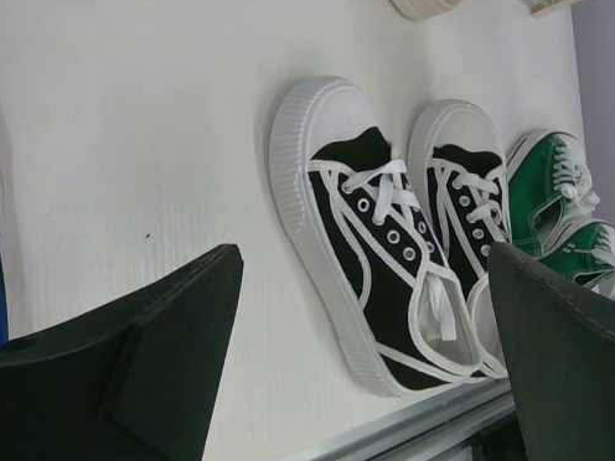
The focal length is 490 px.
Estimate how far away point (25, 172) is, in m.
0.242
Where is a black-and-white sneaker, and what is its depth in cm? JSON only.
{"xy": [351, 217], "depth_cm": 32.2}
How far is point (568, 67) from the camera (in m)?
0.720
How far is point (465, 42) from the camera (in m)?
0.530
